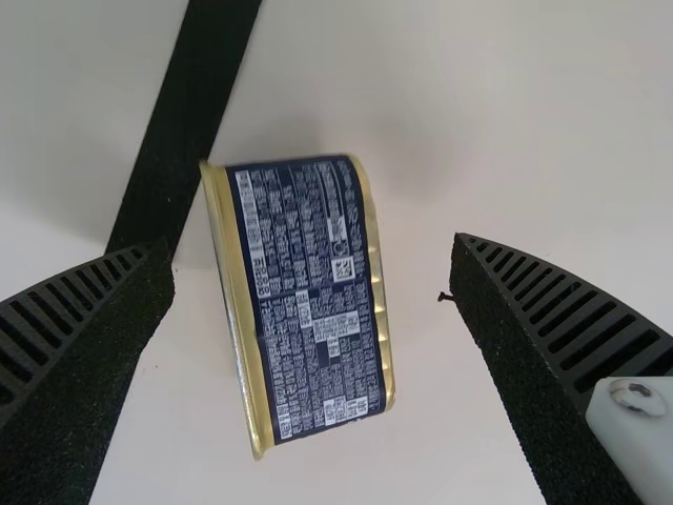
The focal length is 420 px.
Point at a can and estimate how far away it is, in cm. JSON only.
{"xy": [292, 221], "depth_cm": 12.0}
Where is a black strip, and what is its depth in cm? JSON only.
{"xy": [216, 28], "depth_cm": 15.2}
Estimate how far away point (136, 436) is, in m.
0.168
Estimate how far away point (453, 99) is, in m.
0.181
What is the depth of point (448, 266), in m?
0.191
